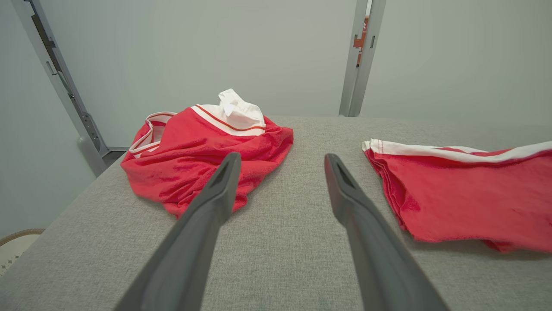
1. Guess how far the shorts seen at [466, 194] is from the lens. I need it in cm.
22.0
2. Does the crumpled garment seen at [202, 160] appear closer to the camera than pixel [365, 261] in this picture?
No
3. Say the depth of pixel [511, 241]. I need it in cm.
16.7
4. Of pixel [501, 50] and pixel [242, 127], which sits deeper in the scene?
pixel [501, 50]
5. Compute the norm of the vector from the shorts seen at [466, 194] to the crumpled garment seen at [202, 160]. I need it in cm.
29.1
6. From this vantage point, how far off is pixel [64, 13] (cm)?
60.7
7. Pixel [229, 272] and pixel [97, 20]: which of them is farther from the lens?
pixel [97, 20]
